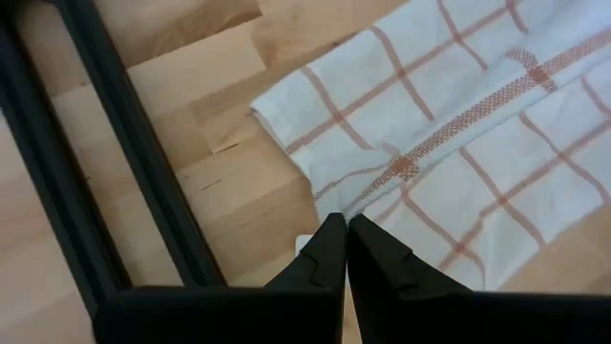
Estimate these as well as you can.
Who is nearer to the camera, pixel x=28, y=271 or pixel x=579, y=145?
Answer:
pixel x=28, y=271
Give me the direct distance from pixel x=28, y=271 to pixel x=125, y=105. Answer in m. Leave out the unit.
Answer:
0.125
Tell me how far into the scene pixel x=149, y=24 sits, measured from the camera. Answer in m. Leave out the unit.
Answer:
0.243
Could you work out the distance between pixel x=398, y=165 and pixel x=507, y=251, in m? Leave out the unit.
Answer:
0.107
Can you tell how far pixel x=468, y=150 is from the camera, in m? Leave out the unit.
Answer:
0.248
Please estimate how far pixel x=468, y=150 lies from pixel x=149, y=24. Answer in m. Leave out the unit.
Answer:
0.274
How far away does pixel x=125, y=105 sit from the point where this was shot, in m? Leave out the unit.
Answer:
0.219
